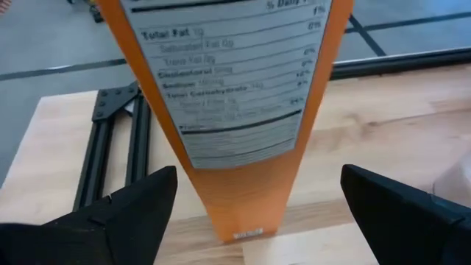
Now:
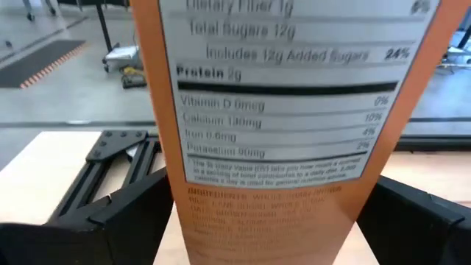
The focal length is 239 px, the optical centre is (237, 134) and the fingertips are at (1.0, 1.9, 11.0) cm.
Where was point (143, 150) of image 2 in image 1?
[139, 106]
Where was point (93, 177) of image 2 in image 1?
[103, 137]
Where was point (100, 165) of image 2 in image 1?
[106, 124]
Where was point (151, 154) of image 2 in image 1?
[147, 111]
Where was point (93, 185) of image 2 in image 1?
[105, 145]
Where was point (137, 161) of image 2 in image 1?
[137, 117]
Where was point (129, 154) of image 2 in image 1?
[127, 110]
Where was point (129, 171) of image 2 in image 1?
[132, 127]
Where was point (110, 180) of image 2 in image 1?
[118, 137]
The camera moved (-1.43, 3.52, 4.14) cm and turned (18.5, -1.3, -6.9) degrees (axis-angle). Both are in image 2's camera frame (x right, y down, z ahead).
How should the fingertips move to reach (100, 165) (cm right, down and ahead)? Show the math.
In image 1: (106, 124)
Lens distortion: small
Without the rotation = (106, 124) rotated by (-18.5, 1.3, 6.9) degrees = (107, 186)
Shift in y = 186 − 165 = 21 px
Pixels from centre = 186 − 134 = 52 px
Depth = (focal length × move down − pixels from centre × move ahead) ÷ shift = (239 × 3.52 − 52 × 4.14) ÷ 21 = (841.28 − 215.28) ÷ 21 = 626 ÷ 21 = 29.8 cm
Right of the camera ≈ -17.3 cm
Down from the camera ≈ 3.9 cm
Offset = (right, down, depth) − fingertips = (-17.3, 3.9, 29.8) − (1.0, 1.9, 11.0) = (-18.3, 2.0, 18.8) cm
Between the fingers? no
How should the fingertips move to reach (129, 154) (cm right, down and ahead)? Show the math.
In image 1: (127, 110)
Lens distortion: small
Without the rotation = (127, 110) rotated by (-18.5, 1.3, 6.9) degrees = (131, 175)
Shift in y = 175 − 154 = 21 px
Pixels from centre = 175 − 134 = 41 px
Depth = (focal length × move down − pixels from centre × move ahead) ÷ shift = (239 × 3.52 − 41 × 4.14) ÷ 21 = (841.28 − 169.74) ÷ 21 = 671.54 ÷ 21 = 32.0 cm
Right of the camera ≈ -14.7 cm
Down from the camera ≈ 2.6 cm
Offset = (right, down, depth) − fingertips = (-14.7, 2.6, 32.0) − (1.0, 1.9, 11.0) = (-15.7, 0.7, 21.0) cm
Between the fingers? no
